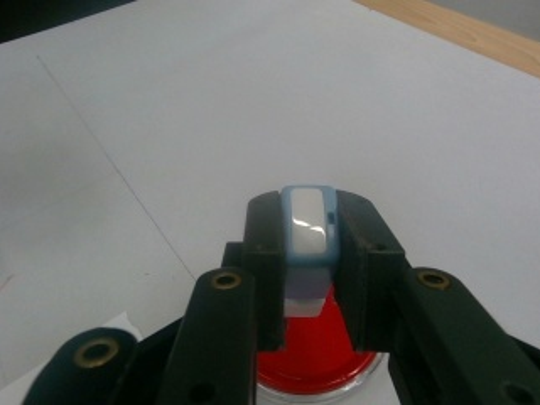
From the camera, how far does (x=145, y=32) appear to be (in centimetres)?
36.1

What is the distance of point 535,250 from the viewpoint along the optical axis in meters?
0.189

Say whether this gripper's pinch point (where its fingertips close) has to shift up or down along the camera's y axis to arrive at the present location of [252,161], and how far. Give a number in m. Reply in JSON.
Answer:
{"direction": "up", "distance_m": 0.034}

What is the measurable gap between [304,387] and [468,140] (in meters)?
0.193

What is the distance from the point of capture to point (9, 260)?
0.204m

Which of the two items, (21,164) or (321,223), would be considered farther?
(21,164)

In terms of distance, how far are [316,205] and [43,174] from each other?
0.224 meters

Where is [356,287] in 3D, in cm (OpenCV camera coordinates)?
(1.8, 1.8, 7.7)

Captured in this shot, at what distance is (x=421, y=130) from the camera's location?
252 millimetres

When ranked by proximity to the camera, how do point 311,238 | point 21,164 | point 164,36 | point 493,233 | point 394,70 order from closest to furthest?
point 311,238 < point 493,233 < point 21,164 < point 394,70 < point 164,36

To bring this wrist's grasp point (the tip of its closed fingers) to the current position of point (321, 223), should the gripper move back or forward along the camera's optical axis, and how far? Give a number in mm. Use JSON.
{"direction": "back", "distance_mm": 21}

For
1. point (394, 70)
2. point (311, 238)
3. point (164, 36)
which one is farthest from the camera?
point (164, 36)

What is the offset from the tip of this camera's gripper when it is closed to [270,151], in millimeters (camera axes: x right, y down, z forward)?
(-9, -41, 135)

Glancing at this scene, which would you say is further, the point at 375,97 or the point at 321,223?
the point at 375,97

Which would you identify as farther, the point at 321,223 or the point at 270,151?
the point at 270,151

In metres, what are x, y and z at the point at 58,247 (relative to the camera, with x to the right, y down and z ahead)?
(-0.120, 0.025, 0.208)

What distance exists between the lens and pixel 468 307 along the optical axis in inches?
2.44

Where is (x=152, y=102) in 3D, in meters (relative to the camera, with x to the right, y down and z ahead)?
(-0.092, -0.079, 0.290)

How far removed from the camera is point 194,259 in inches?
7.80

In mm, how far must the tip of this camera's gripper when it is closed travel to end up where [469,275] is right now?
118

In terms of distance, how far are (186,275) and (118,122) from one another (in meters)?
0.148

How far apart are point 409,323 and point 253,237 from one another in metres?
0.035

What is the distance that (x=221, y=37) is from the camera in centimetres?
34.8

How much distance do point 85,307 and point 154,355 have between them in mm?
142

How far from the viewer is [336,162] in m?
0.237

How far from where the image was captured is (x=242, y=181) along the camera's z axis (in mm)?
231

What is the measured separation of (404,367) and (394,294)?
0.045ft
